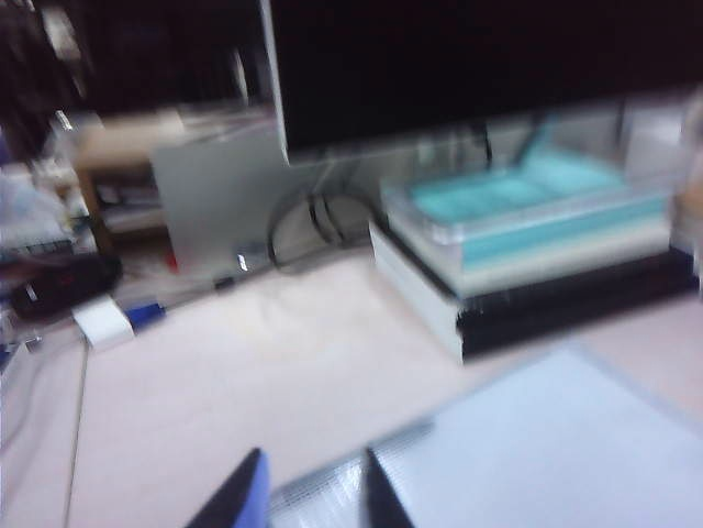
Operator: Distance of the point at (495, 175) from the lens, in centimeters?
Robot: 59.2 cm.
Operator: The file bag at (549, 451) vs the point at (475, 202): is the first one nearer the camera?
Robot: Yes.
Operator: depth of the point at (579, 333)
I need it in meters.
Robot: 0.481 m.
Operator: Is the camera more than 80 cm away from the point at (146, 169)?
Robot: No.
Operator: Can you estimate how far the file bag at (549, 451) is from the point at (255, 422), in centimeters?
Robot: 22.3 cm.
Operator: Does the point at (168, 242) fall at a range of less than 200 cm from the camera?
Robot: Yes.
